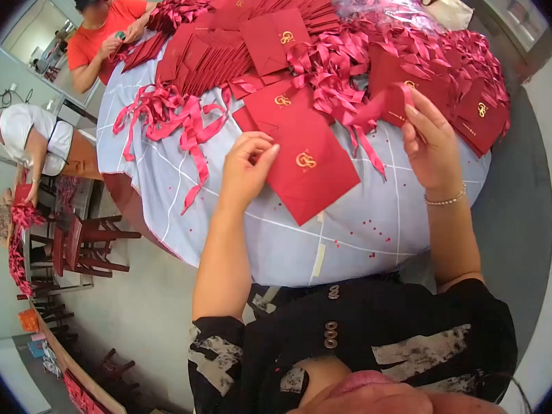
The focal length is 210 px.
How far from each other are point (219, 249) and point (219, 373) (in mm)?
184

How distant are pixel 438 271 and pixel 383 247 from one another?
4.60 inches

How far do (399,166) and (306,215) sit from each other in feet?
0.71

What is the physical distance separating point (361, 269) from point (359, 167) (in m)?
0.19

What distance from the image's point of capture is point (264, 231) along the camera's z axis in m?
0.38

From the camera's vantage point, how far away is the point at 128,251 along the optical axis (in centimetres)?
130.8

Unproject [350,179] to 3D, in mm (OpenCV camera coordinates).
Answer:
(132, -49, 361)

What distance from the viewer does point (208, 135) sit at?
0.41 meters

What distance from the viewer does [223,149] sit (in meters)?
0.41

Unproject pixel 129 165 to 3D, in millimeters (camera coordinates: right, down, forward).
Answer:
(-361, -101, 426)

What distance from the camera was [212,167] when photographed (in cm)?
40.3

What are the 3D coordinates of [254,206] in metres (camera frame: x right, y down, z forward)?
(-0.038, -0.001, 0.382)

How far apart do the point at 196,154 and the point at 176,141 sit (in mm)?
76

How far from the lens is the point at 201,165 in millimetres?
404

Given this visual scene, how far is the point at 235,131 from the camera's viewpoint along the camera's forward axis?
0.41 meters

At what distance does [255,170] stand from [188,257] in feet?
0.74

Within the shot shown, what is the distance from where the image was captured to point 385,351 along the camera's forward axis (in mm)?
159

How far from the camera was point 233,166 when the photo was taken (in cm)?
31.0
